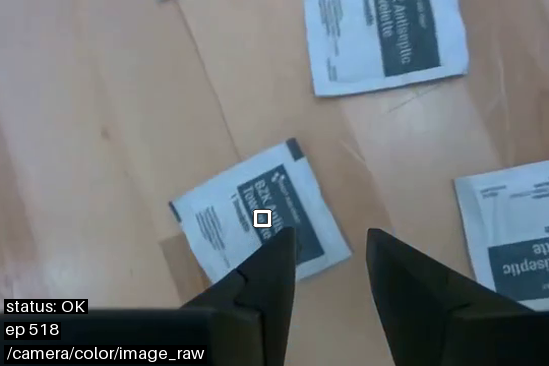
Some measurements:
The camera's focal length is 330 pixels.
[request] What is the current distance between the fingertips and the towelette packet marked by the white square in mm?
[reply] ~31 millimeters
